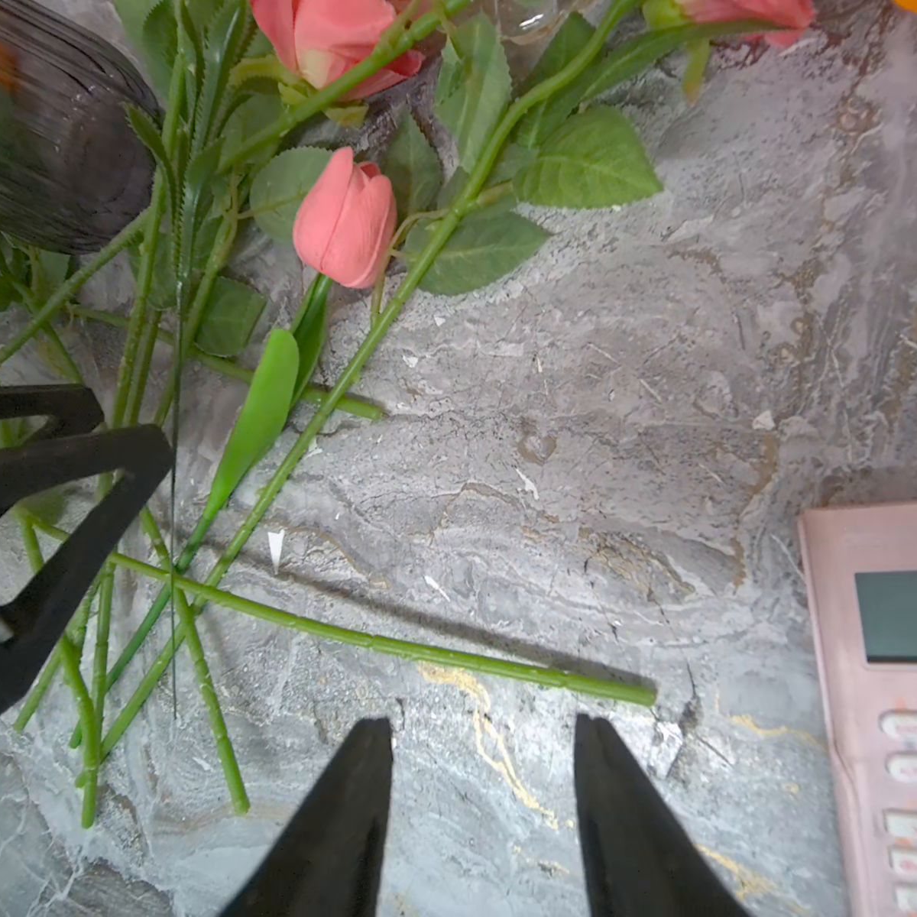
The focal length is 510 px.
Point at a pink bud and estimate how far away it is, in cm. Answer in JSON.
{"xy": [345, 218], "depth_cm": 19.1}
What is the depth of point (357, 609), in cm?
22.5
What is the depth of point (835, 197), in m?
0.160
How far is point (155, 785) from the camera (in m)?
0.271
